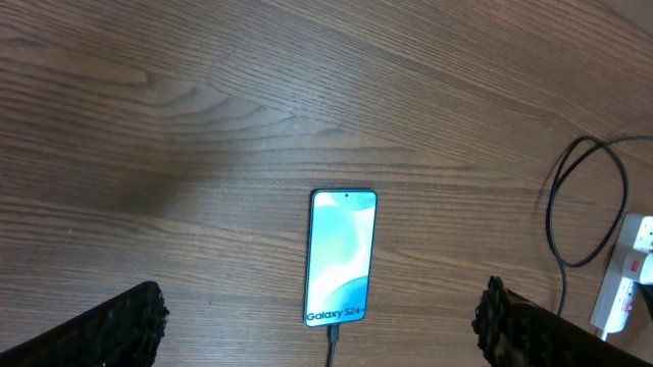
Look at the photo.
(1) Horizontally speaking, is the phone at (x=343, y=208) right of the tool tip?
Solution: yes
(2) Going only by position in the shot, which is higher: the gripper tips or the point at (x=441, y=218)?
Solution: the point at (x=441, y=218)
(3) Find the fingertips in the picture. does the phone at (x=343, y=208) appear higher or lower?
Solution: higher
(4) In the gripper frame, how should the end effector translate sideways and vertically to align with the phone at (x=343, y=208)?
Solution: 1.7 cm to the right and 10.8 cm down
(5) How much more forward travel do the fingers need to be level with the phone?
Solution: approximately 23.8 cm
